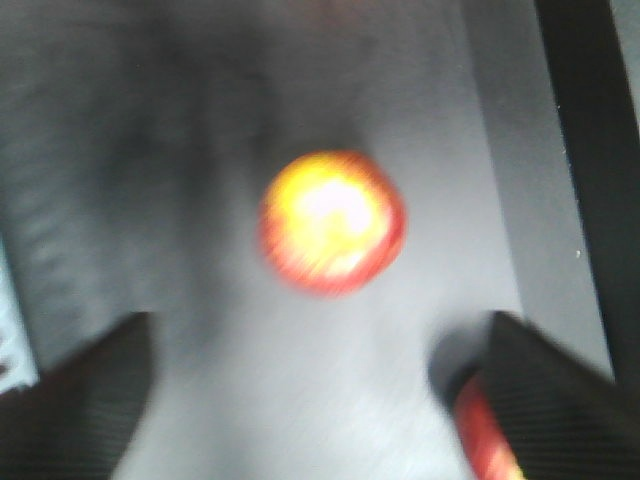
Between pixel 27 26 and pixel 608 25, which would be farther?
pixel 27 26

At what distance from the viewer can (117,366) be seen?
0.331 feet

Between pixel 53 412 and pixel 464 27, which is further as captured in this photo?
pixel 464 27

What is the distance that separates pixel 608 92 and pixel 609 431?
23.9cm

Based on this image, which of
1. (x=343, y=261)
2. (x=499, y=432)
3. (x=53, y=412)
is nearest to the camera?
(x=53, y=412)

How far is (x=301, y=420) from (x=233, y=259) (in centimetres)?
10.6

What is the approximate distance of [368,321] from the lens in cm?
30.2

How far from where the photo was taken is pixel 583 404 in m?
0.083

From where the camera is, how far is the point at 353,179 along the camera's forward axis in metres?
0.235

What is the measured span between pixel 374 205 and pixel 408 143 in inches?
3.23

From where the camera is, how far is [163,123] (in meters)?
0.304

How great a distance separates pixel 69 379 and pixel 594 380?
0.090 meters

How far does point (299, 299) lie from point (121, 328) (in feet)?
0.659

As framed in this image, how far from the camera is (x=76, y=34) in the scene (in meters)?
0.307

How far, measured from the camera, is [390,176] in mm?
300

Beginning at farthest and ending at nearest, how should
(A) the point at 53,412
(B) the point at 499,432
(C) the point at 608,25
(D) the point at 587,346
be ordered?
(D) the point at 587,346, (C) the point at 608,25, (B) the point at 499,432, (A) the point at 53,412

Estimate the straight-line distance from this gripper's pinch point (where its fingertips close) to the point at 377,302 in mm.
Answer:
184

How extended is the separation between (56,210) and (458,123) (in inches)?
9.80

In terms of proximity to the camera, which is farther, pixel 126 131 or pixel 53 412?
pixel 126 131

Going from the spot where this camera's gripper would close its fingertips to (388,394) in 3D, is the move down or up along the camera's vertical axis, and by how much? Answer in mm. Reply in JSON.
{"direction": "down", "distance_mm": 73}

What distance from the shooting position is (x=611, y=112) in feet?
0.867

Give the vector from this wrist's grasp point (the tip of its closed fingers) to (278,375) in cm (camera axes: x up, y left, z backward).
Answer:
(-6.2, 2.8, -18.5)

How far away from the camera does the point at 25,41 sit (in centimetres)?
30.9

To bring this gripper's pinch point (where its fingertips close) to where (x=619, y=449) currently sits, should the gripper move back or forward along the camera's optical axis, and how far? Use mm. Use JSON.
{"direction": "back", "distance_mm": 47}

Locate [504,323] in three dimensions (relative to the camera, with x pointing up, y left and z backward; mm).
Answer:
(-22, -40, -112)

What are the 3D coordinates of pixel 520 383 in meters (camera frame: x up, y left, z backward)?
(-0.033, -0.041, -0.105)

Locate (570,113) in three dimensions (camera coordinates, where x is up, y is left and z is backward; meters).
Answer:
(0.064, -0.141, -0.292)
